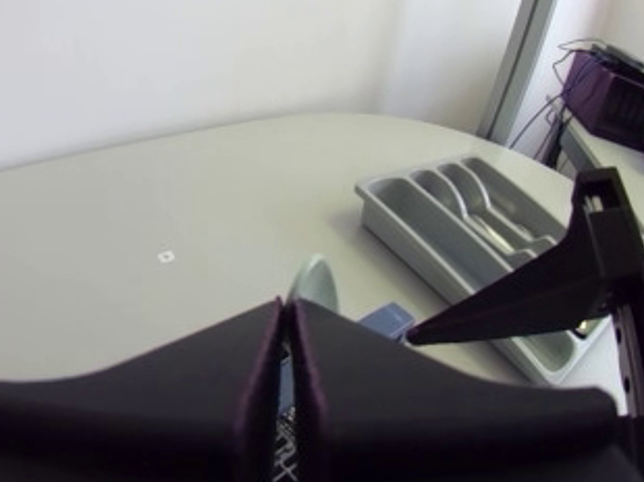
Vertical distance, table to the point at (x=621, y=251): 303 millimetres
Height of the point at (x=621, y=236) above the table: 305 millimetres
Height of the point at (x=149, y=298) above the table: 0 millimetres
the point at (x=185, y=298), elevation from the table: 0 millimetres
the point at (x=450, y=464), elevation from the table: 341 millimetres
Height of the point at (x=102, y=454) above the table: 336 millimetres
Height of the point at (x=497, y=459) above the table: 341 millimetres
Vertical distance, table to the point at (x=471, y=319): 264 millimetres
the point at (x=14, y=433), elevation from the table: 334 millimetres
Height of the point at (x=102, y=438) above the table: 337 millimetres
